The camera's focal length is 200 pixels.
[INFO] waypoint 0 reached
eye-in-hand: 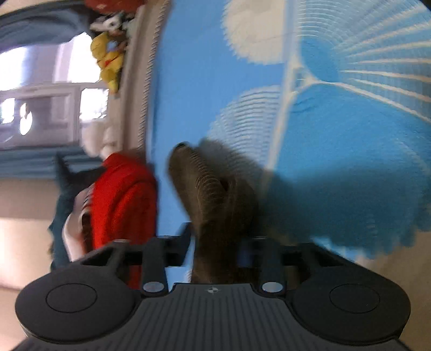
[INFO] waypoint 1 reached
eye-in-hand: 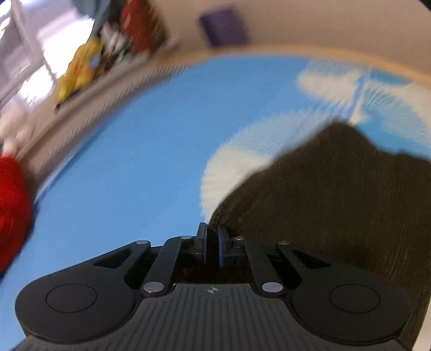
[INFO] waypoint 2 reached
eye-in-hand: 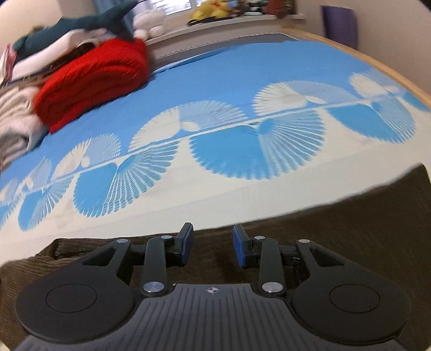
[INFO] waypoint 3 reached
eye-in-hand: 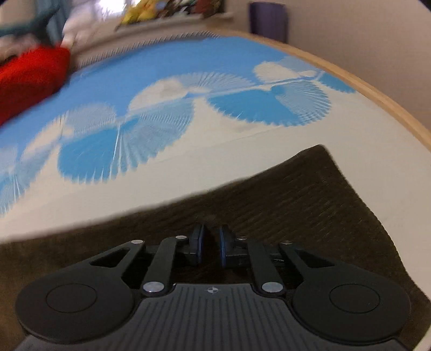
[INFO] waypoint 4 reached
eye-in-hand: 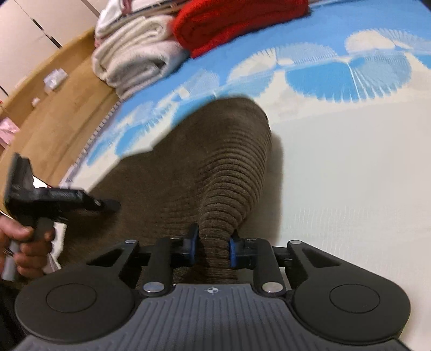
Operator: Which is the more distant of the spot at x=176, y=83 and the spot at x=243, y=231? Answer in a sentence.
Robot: Of the two, the spot at x=176, y=83 and the spot at x=243, y=231, the farther is the spot at x=176, y=83.
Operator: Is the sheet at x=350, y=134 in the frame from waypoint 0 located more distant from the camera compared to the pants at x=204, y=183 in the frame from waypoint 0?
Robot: No
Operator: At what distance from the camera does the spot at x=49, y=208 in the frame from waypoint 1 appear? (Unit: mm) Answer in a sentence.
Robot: The spot at x=49, y=208 in the frame from waypoint 1 is at a depth of 398 millimeters.
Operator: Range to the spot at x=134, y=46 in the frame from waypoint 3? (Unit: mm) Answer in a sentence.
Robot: The camera depth at the spot at x=134, y=46 in the frame from waypoint 3 is 867 millimeters.
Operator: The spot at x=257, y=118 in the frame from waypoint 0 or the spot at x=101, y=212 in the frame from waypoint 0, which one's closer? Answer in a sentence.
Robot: When the spot at x=101, y=212 in the frame from waypoint 0 and the spot at x=257, y=118 in the frame from waypoint 0 are compared by distance to the camera, the closer is the spot at x=257, y=118 in the frame from waypoint 0.
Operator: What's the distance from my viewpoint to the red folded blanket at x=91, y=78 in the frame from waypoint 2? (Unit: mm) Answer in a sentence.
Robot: Looking through the camera, the red folded blanket at x=91, y=78 in the frame from waypoint 2 is about 592 millimeters away.
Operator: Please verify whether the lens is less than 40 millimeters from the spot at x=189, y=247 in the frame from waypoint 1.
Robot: No
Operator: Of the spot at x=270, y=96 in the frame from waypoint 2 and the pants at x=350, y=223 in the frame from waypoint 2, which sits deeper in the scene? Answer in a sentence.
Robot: Between the spot at x=270, y=96 in the frame from waypoint 2 and the pants at x=350, y=223 in the frame from waypoint 2, the greater distance from the camera belongs to the spot at x=270, y=96 in the frame from waypoint 2.
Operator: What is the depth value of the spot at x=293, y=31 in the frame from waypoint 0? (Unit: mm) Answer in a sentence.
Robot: The distance between the camera and the spot at x=293, y=31 in the frame from waypoint 0 comes out to 136 millimeters.
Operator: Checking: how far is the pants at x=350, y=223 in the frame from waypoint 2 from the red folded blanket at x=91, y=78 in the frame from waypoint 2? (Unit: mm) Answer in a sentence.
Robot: The direct distance between the pants at x=350, y=223 in the frame from waypoint 2 and the red folded blanket at x=91, y=78 in the frame from waypoint 2 works out to 870 millimeters.
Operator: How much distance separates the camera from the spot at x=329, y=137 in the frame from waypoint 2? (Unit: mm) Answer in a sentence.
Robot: The distance between the lens and the spot at x=329, y=137 in the frame from waypoint 2 is 308 millimeters.
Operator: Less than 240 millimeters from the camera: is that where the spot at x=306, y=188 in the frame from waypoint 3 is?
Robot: Yes
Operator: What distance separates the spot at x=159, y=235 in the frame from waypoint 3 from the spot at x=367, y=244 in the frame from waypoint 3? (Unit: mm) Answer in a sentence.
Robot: The spot at x=159, y=235 in the frame from waypoint 3 and the spot at x=367, y=244 in the frame from waypoint 3 are 171 millimeters apart.
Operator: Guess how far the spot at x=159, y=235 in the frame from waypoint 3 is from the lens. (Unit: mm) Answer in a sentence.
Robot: The range from the camera to the spot at x=159, y=235 in the frame from waypoint 3 is 149 millimeters.
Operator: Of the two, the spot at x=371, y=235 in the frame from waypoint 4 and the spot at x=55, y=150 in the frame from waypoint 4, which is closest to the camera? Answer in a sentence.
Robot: Of the spot at x=371, y=235 in the frame from waypoint 4 and the spot at x=55, y=150 in the frame from waypoint 4, the lower depth value goes to the spot at x=371, y=235 in the frame from waypoint 4.
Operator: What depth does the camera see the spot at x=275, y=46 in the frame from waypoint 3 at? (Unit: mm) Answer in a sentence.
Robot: The spot at x=275, y=46 in the frame from waypoint 3 appears at a camera distance of 550 millimeters.
